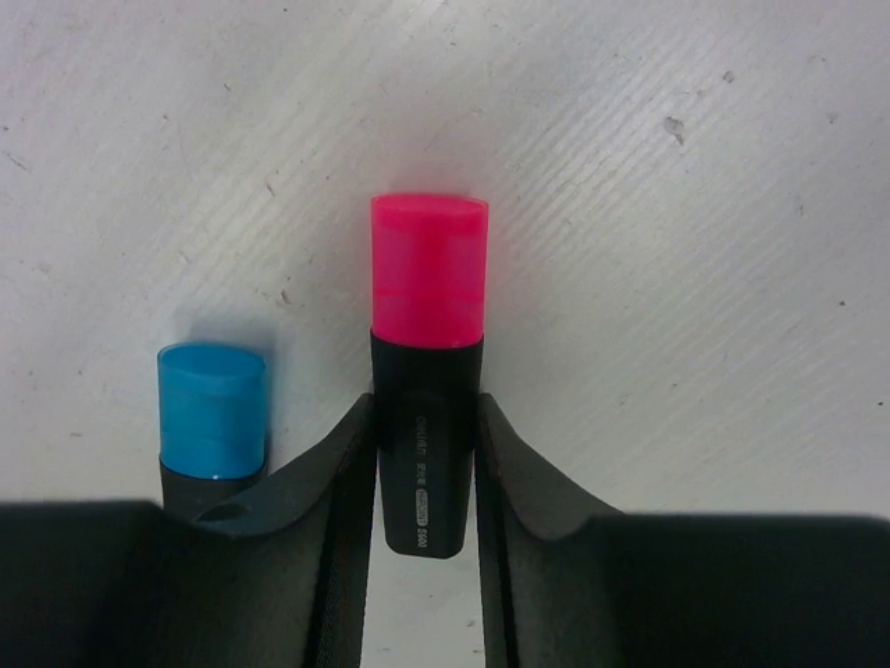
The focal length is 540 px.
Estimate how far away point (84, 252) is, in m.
0.128
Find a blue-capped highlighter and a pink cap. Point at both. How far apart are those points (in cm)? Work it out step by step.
Blue-capped highlighter: at (212, 409), depth ~ 13.2 cm
Pink cap: at (429, 272), depth ~ 11.4 cm
Offset across the image ~ 6.2 cm
Depth offset = 13.2 - 11.4 = 1.8 cm
Straight-line distance = sqrt(offset across the image**2 + depth offset**2) = sqrt(6.2**2 + 1.8**2) = 6.5 cm
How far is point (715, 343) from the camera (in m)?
0.145
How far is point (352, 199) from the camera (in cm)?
12.5
